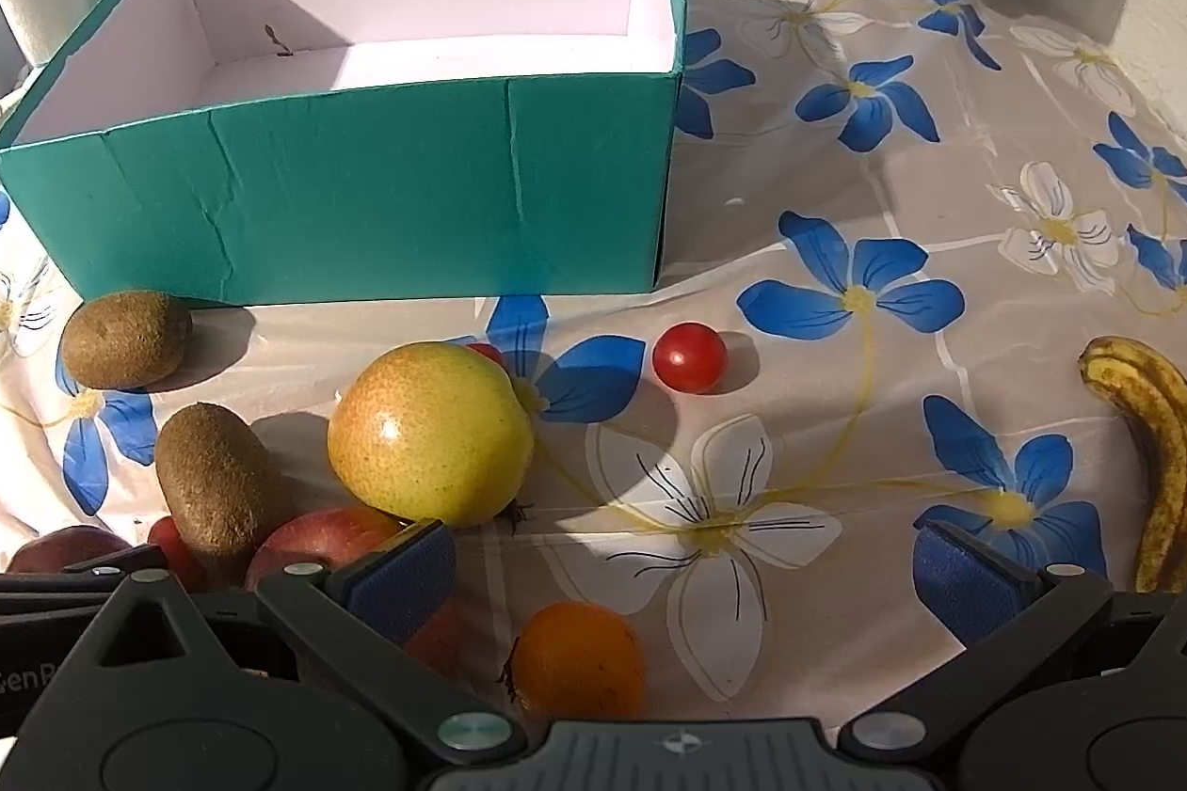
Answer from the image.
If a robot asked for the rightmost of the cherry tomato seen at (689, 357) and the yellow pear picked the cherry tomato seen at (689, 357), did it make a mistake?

no

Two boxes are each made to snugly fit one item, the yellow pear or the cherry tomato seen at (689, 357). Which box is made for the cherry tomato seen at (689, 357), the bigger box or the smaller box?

the smaller box

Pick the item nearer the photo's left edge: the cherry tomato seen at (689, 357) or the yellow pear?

the yellow pear

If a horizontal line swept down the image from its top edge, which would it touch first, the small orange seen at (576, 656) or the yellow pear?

the yellow pear

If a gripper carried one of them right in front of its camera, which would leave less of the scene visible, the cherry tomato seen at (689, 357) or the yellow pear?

the yellow pear

